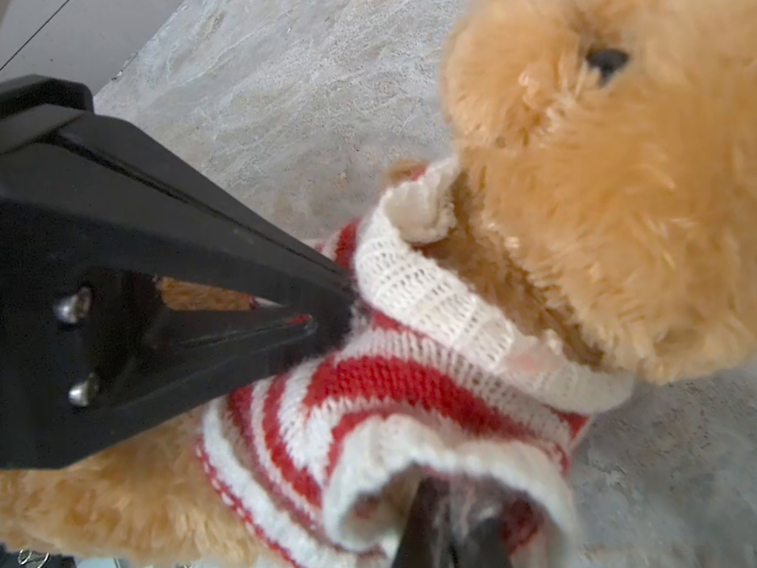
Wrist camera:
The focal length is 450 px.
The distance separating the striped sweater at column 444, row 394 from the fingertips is 0.8in.
